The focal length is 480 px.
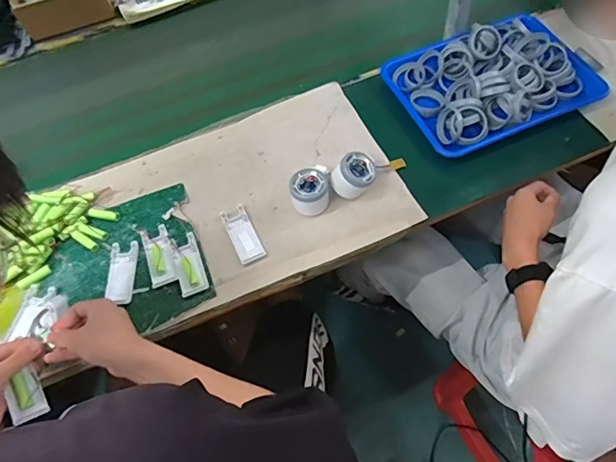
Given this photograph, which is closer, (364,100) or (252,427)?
(252,427)

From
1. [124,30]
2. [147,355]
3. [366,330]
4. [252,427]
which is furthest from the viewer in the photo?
[366,330]

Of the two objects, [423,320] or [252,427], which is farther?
[423,320]

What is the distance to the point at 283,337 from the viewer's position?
94.4 cm

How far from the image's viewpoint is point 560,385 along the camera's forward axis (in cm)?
49.8

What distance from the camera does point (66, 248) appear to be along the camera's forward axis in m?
0.78

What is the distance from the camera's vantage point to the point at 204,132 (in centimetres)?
90.4

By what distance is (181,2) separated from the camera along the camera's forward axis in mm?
1143

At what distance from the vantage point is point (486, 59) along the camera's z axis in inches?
35.39

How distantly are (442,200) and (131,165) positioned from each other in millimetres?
552

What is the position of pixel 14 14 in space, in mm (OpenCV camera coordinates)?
(-653, -484, 1080)

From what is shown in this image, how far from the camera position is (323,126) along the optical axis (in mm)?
874

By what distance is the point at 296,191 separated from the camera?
739mm

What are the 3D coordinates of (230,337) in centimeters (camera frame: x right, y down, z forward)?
(-24.0, 33.1, 148.3)

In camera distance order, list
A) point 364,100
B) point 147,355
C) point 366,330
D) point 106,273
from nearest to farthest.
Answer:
point 147,355 < point 106,273 < point 364,100 < point 366,330

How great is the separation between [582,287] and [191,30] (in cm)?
100.1

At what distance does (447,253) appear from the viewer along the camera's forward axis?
0.92 m

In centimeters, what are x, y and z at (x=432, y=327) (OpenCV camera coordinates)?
(23.5, 18.1, 89.4)

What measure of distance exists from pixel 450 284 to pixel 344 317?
2.178ft

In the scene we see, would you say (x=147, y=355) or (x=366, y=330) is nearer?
(x=147, y=355)

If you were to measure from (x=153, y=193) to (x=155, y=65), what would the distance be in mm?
367

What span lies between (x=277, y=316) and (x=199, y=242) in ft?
0.87

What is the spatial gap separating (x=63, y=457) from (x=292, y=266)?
1.558 feet
